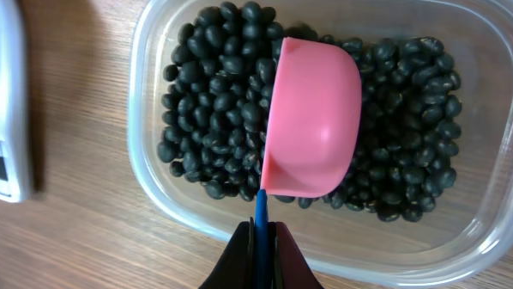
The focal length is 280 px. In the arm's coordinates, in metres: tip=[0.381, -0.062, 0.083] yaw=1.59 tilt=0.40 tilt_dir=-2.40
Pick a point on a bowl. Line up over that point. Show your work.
Bowl: at (478, 13)
Where the gripper would land: (301, 167)
Gap right in the image ≈ 0.092 m
Gap up in the image ≈ 0.091 m
Image right, in the arm's axes = (cos(yaw), sin(yaw)) = (cos(1.59), sin(1.59)) = (-0.019, 1.000)
Image up, in the arm's axes = (-sin(yaw), cos(yaw)) = (-1.000, -0.019)
Move = gap right · image right + gap up · image up = 0.092 · (-0.019, 1.000) + 0.091 · (-1.000, -0.019) = (-0.093, 0.090) m
Target = tip + move = (0.381, -0.062) + (-0.093, 0.090) = (0.288, 0.028) m
Distance to move = √((-0.093)² + 0.090²) = 0.129 m
Lined up before the move (within 0.02 m)? 0.129 ≥ 0.02, so no
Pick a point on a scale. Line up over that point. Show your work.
Scale: at (11, 169)
Where the gripper would land: (301, 167)
Gap right in the image ≈ -0.254 m
Gap up in the image ≈ -0.019 m
Image right, in the arm's axes = (cos(yaw), sin(yaw)) = (cos(1.59), sin(1.59)) = (-0.019, 1.000)
Image up, in the arm's axes = (-sin(yaw), cos(yaw)) = (-1.000, -0.019)
Move = gap right · image right + gap up · image up = -0.254 · (-0.019, 1.000) + (-0.019) · (-1.000, -0.019) = (0.024, -0.254) m
Target = tip + move = (0.381, -0.062) + (0.024, -0.254) = (0.405, -0.316) m
Distance to move = √(0.024² + (-0.254)²) = 0.255 m
Lined up before the move (within 0.02 m)? 0.255 ≥ 0.02, so no
